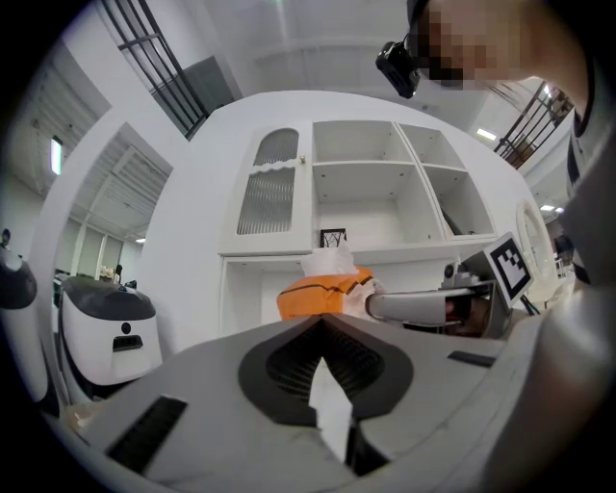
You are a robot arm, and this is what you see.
Operator: Give me the depth of point (310, 190).
Robot: 426 millimeters.
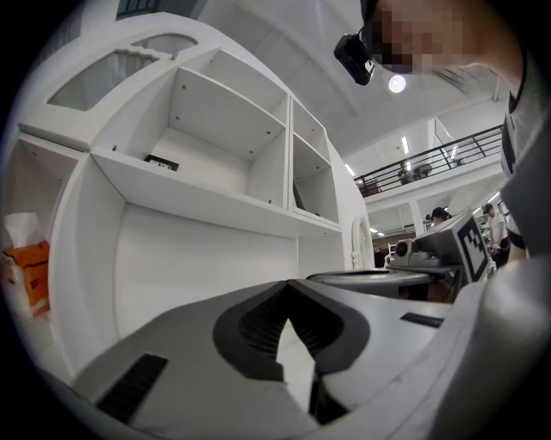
Operator: Give me the depth of point (294, 211).
Robot: 318 millimeters.
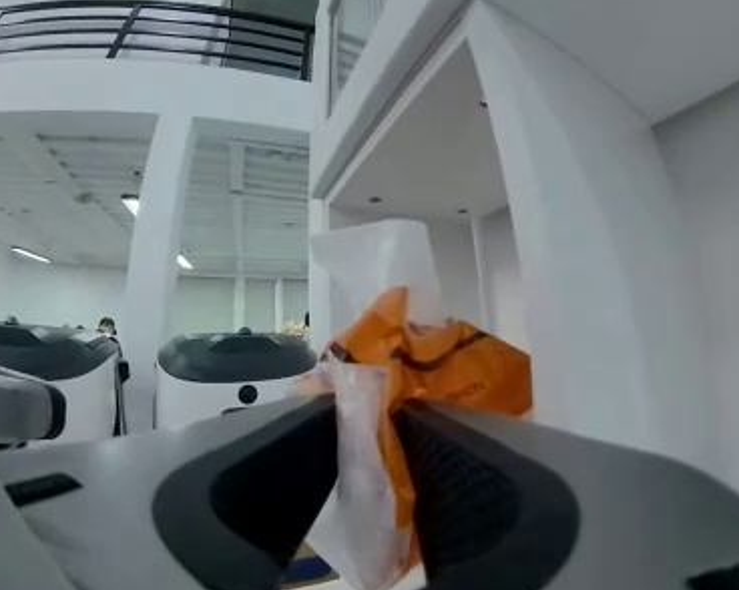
Operator: Give me the depth of point (466, 81).
Robot: 147 millimeters.
